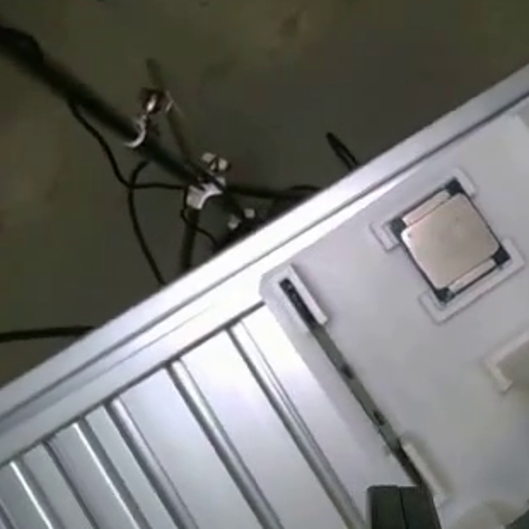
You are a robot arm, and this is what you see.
Question: Can you estimate how wide the processor chip at (451,246) actually is? Measure in mm. A rough figure will do.
Answer: 43 mm.

